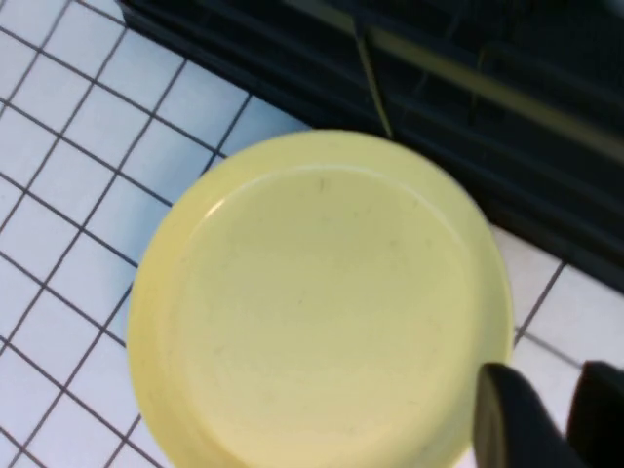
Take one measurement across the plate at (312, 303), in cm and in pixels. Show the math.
True span ≈ 20.8 cm
Opposite edges: (132, 299), (511, 299)
Span in pixels = 511 − 132 = 379 px
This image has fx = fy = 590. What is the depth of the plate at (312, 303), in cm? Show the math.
Distance from the camera = focal length × true span ÷ span in pixels = 590 × 20.8 ÷ 379 = 32.4 cm
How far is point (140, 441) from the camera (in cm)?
35.7
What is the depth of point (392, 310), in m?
0.319
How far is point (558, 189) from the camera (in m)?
0.299
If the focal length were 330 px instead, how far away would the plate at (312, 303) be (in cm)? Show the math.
Distance from the camera = focal length × true span ÷ span in pixels = 330 × 20.8 ÷ 379 = 18.1 cm
